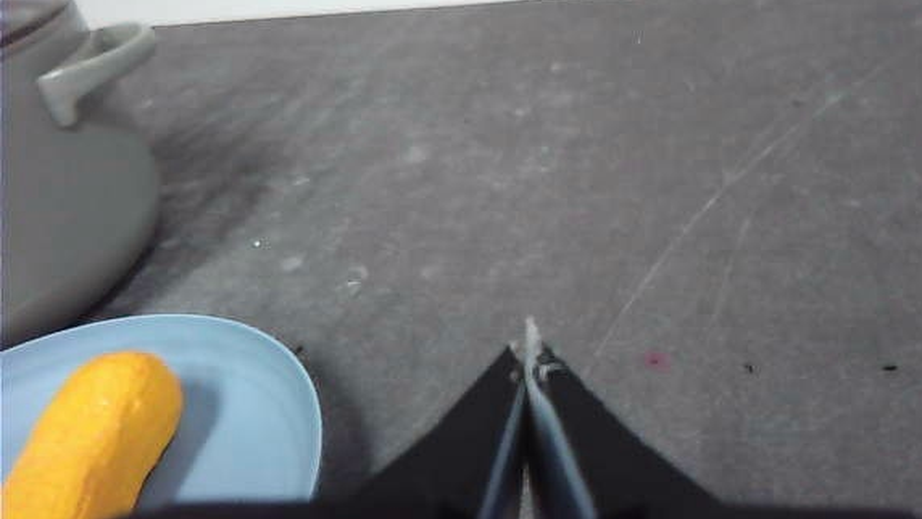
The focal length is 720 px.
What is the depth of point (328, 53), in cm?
67.9
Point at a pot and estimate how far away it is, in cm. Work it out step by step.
Position in the image: (81, 171)
Opposite edges: (78, 13), (78, 313)
Apparent size = 313 - 13 = 300 px
Real size ≈ 14.5 cm
Depth = focal length × real size / apparent size = 720 × 14.5 / 300 = 34.8 cm
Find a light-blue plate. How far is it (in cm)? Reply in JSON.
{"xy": [249, 437], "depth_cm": 28.3}
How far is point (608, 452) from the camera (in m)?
0.090
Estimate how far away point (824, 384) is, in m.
0.281
